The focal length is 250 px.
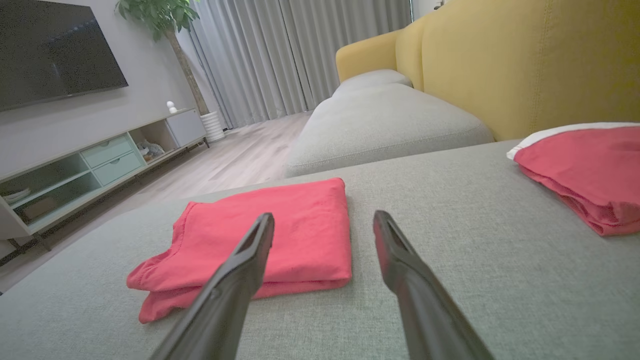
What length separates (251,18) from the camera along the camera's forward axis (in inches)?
125.61

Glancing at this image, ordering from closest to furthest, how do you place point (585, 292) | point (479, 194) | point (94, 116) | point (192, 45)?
point (585, 292)
point (479, 194)
point (94, 116)
point (192, 45)

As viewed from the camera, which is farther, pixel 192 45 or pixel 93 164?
pixel 192 45

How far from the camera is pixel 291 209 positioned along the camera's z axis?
268 mm

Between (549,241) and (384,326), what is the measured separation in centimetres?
15.5

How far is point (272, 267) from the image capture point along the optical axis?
0.21 metres

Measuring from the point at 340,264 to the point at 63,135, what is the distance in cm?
266.2

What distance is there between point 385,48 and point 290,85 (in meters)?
1.57

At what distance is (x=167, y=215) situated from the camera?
0.46m

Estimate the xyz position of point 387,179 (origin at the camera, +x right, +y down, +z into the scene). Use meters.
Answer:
(0.096, -0.029, 0.349)

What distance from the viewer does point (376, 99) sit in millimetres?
990

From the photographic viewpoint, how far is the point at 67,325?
0.26 meters

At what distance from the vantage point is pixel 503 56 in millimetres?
527

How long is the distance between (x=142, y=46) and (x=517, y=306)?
3719 mm

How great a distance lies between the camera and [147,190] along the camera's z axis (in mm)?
2067

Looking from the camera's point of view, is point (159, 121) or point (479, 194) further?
point (159, 121)

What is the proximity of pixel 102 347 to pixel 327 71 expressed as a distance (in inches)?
145.31

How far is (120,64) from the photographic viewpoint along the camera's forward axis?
236.6 cm

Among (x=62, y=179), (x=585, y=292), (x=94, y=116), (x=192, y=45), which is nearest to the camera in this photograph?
(x=585, y=292)

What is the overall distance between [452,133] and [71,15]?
9.991ft

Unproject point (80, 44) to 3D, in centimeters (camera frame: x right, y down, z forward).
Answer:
(-200.7, -130.5, 193.6)

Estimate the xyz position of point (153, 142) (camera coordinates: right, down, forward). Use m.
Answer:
(-1.773, -0.614, 2.583)

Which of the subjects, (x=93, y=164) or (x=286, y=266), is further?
(x=93, y=164)
